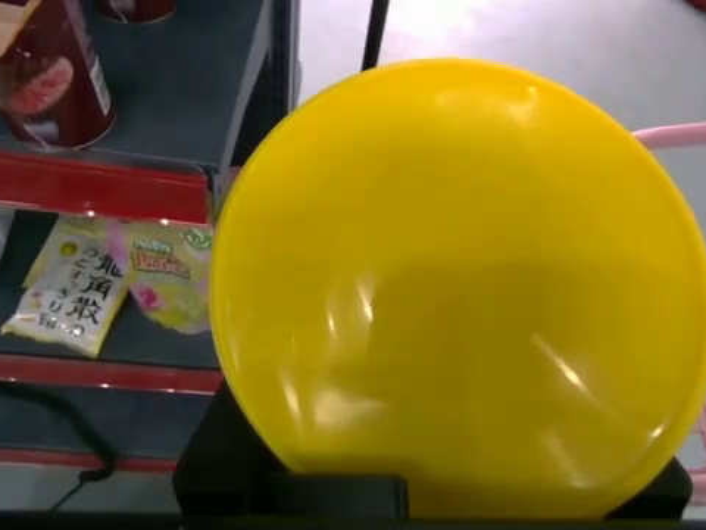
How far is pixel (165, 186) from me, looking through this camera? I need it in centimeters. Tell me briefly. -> Roughly 33.1 centimetres.
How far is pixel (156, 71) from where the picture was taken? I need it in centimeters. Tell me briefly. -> Approximately 37.4 centimetres.
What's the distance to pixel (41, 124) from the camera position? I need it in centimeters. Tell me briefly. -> The camera is 29.6 centimetres from pixel (41, 124).
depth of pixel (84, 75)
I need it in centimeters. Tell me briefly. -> 29.3 centimetres, roughly.
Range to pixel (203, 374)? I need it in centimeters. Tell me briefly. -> Roughly 68.7 centimetres.
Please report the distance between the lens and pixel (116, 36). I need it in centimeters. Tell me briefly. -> Close to 39.0 centimetres.
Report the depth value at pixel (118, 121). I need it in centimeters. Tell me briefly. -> 34.0 centimetres from the camera.
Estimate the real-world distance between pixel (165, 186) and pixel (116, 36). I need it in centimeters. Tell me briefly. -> Roughly 15.7 centimetres in a straight line.
